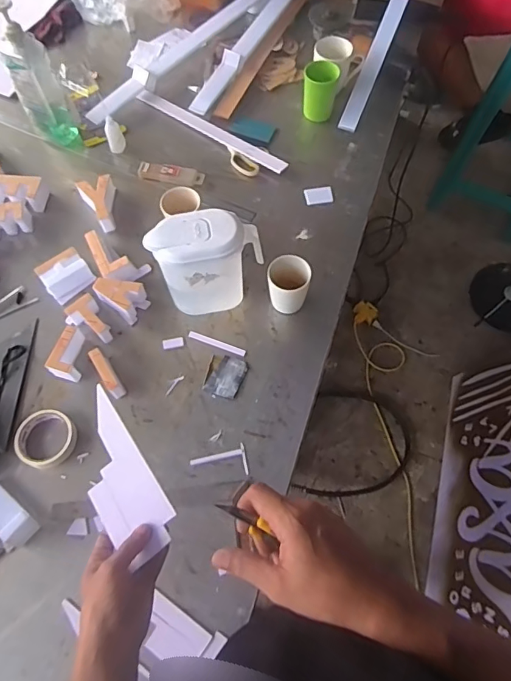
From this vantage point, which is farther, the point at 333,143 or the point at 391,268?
the point at 391,268

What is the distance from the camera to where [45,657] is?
0.68 m

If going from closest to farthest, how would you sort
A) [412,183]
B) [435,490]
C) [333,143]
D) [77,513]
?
[77,513]
[333,143]
[435,490]
[412,183]

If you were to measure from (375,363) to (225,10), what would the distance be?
1.11m

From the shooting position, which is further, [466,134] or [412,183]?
[412,183]

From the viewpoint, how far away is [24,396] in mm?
840

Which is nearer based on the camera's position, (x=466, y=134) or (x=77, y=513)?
(x=77, y=513)

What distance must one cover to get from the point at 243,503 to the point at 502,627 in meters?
1.02

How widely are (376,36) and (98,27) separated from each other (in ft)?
2.37

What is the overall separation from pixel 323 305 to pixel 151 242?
0.33m

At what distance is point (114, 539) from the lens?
55.2 cm

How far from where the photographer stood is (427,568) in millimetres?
1378

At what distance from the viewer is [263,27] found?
3.949ft

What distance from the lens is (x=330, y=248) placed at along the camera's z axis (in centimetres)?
95.0

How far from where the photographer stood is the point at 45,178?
1.13m

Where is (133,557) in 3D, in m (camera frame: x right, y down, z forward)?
(-0.129, 0.230, 0.513)

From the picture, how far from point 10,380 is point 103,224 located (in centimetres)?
35.0

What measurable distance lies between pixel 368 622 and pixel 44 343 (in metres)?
0.74

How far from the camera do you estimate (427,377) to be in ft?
5.29

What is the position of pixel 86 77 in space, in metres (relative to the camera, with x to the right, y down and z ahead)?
(-0.416, -0.648, 1.192)

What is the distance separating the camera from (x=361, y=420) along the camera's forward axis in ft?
5.15

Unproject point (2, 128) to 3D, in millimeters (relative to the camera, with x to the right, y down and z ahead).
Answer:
(-588, -492, 1124)

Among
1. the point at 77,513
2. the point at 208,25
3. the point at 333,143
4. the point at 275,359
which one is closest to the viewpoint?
the point at 77,513
